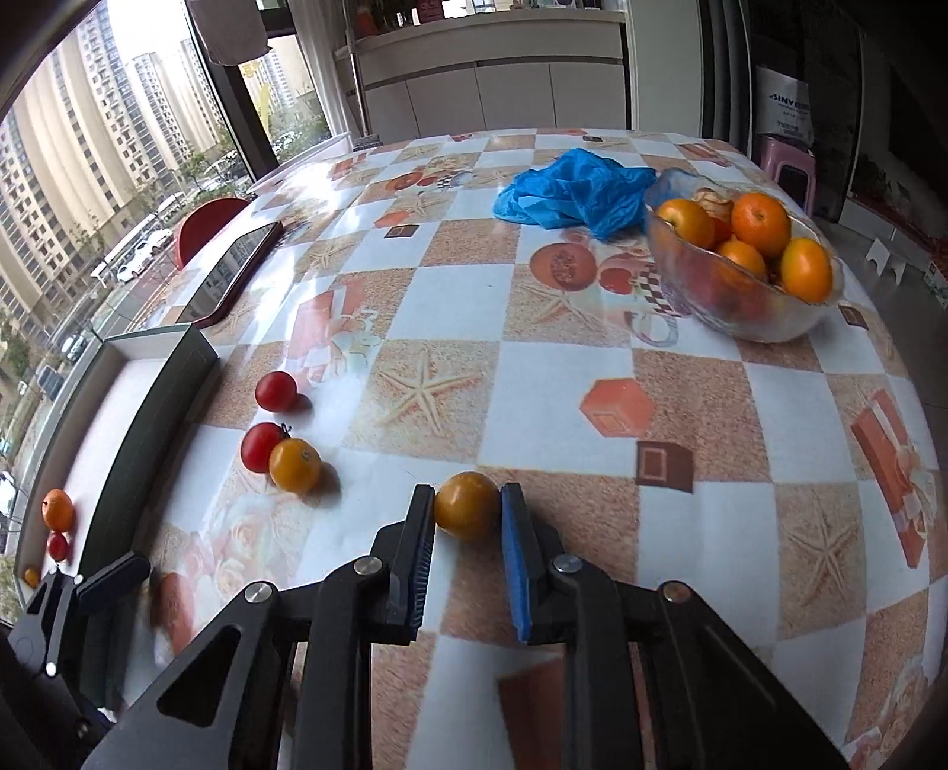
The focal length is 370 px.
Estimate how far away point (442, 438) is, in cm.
15.1
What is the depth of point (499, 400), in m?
0.157
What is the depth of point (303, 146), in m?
1.195
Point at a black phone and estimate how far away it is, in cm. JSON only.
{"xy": [225, 282], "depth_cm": 27.9}
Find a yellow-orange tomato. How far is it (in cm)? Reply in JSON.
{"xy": [468, 498], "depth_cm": 10.9}
